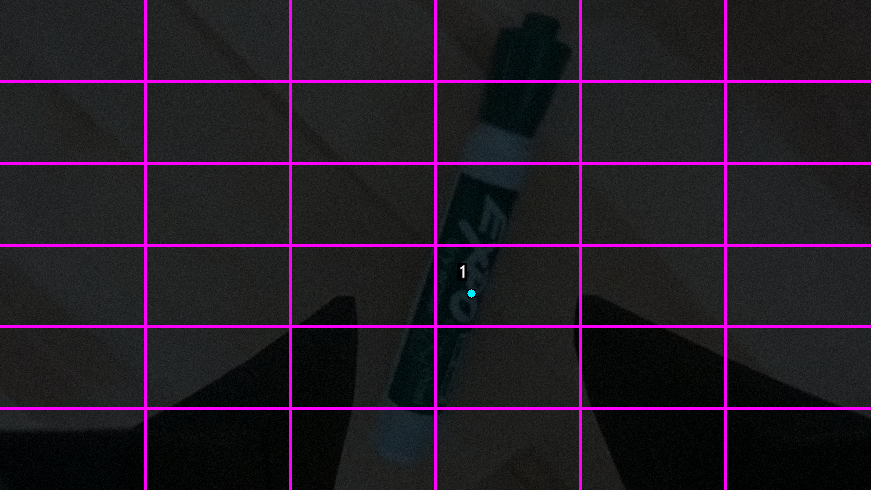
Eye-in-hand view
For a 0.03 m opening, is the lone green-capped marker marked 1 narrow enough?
yes
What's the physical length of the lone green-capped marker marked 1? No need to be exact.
0.12 m
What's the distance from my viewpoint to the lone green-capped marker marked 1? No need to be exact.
0.14 m
